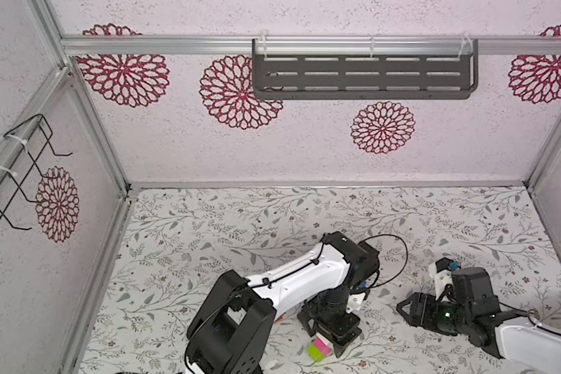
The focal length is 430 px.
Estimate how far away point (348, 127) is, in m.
1.153
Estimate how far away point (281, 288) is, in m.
0.593
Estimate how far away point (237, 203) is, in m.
1.206
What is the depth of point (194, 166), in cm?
123.2
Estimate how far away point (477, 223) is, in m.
1.155
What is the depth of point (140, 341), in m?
0.939
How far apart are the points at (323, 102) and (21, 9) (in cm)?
66.5
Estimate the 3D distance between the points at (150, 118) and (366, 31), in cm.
57.5
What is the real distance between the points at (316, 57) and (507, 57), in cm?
43.8
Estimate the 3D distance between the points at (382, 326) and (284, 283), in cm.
44.1
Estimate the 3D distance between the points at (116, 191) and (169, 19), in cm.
54.6
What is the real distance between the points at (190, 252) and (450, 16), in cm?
80.7
